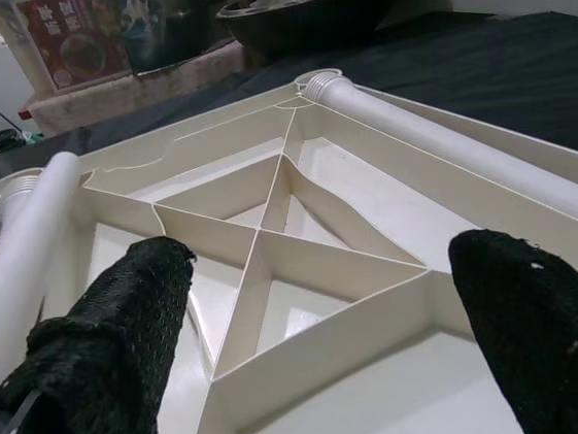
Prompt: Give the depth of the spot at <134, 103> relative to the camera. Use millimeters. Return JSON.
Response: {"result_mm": 973}

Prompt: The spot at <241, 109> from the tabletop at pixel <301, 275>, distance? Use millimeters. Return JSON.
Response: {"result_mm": 264}

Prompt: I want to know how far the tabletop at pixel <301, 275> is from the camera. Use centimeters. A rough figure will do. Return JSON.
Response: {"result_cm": 22}

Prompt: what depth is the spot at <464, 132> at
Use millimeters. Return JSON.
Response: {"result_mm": 281}

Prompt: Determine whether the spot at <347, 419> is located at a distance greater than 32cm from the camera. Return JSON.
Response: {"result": false}

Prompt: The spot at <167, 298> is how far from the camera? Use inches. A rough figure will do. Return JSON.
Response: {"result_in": 3}

